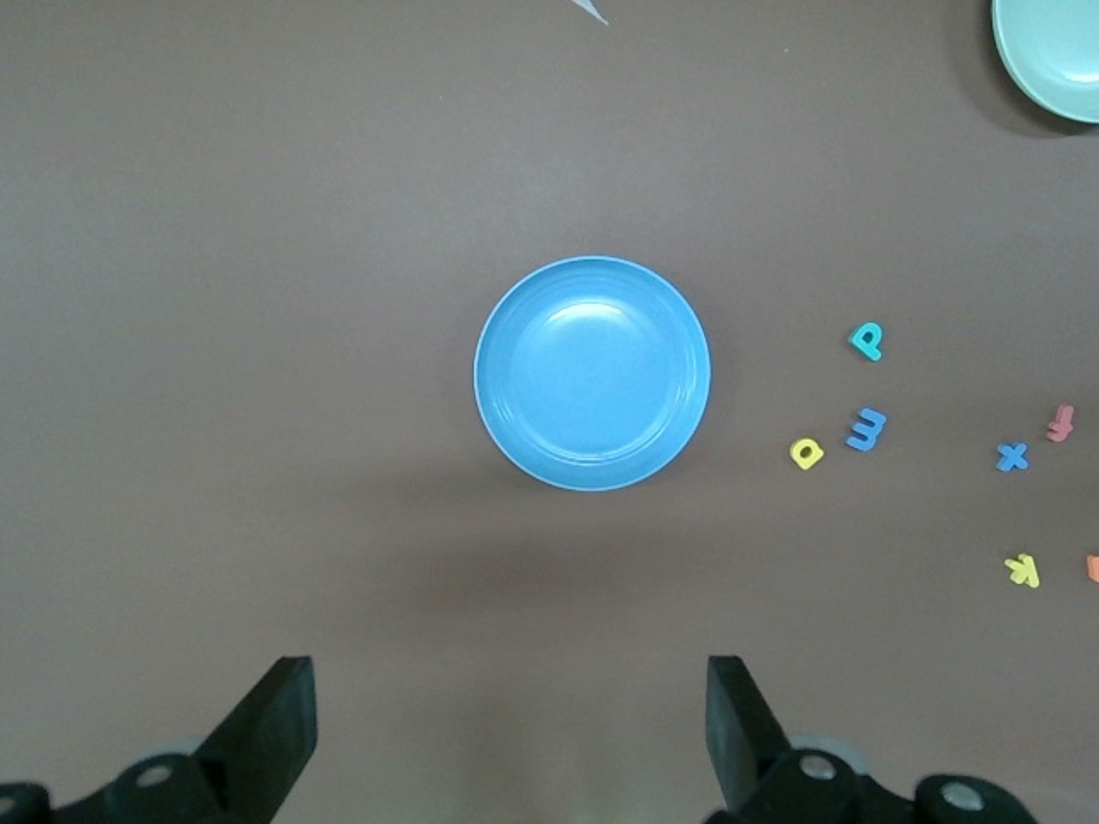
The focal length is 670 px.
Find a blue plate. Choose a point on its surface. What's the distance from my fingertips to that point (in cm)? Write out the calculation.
Where the fingertips would meet: pixel (513, 671), depth ≈ 16.4 cm
Blue plate: pixel (593, 356), depth ≈ 57.1 cm
Ahead = object depth - fingertip depth = 57.1 - 16.4 = 40.7 cm
Right of the fingertips ≈ 4.3 cm
Down from the fingertips ≈ -11.6 cm
Straight-line distance = sqrt(ahead^2 + right^2 + down^2) = sqrt(40.7^2 + 4.3^2 + (-11.6)^2) = 42.5 cm
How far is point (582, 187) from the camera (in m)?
0.56
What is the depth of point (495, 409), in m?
0.56
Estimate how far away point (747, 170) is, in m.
0.56
